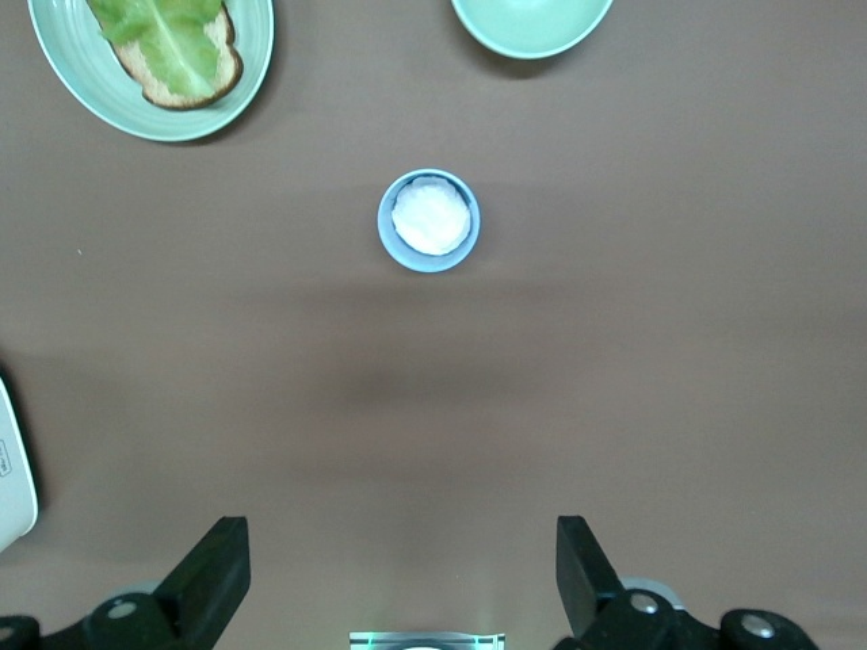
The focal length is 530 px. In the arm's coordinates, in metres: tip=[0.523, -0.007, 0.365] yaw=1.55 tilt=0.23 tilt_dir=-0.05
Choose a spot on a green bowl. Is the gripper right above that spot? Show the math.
Green bowl: pixel (516, 27)
Where the gripper would land: (429, 275)
Offset right in the picture ~ 0.080 m
Offset up in the picture ~ 0.214 m
Picture right, in the arm's axes = (cos(yaw), sin(yaw)) = (cos(1.55), sin(1.55)) = (0.021, 1.000)
Picture up, in the arm's axes = (-sin(yaw), cos(yaw)) = (-1.000, 0.021)
Move = offset right * picture right + offset up * picture up = 0.080 * (0.021, 1.000) + 0.214 * (-1.000, 0.021) = (-0.212, 0.084) m
Target = tip + move = (0.523, -0.007) + (-0.212, 0.084) = (0.311, 0.077) m
Length of the move = sqrt((-0.212)**2 + 0.084**2) = 0.228 m
Lined up (within 0.02 m)? 0.228 >= 0.02, so no
